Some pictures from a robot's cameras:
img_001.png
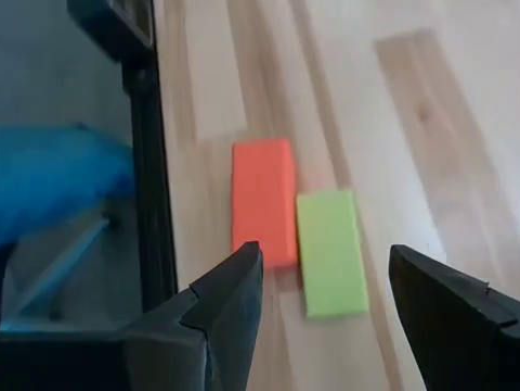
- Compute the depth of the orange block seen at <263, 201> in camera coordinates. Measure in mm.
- 168 mm.
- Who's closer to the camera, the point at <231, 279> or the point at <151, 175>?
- The point at <231, 279> is nearer the lens.
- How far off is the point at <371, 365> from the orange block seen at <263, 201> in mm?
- Looks like 92 mm.
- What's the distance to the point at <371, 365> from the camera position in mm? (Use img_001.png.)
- Approximately 159 mm.
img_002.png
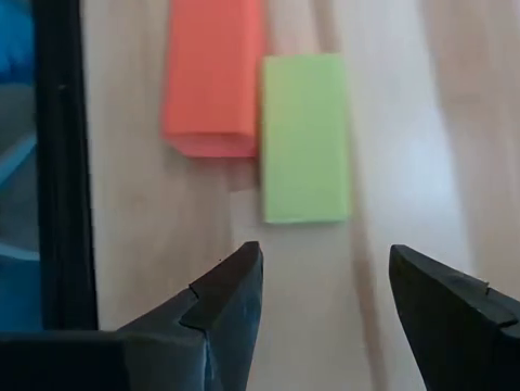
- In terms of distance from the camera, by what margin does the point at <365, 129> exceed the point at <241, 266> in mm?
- 45 mm more distance.
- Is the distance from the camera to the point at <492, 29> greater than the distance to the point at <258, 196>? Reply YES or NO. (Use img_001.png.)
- YES
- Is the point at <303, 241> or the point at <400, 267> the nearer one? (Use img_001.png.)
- That would be the point at <400, 267>.
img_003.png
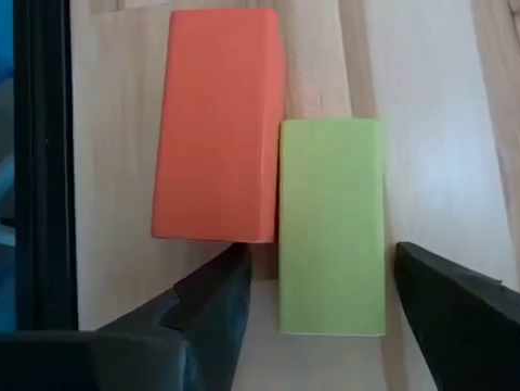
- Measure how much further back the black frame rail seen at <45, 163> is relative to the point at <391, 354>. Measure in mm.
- Looks like 27 mm.
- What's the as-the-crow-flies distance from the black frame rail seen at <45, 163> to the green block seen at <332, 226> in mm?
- About 98 mm, straight-line.
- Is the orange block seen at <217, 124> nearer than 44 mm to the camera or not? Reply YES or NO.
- NO
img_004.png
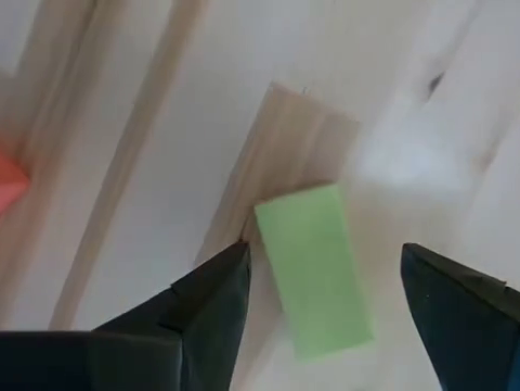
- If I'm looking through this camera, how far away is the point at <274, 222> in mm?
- It's about 126 mm away.
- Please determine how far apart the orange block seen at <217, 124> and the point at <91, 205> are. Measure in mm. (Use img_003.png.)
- It's about 61 mm.
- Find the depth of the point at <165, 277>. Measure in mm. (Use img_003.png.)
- It's roughly 113 mm from the lens.
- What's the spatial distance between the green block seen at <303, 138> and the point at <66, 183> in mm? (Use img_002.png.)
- 97 mm
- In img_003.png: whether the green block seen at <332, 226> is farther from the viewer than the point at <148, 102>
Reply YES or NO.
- NO
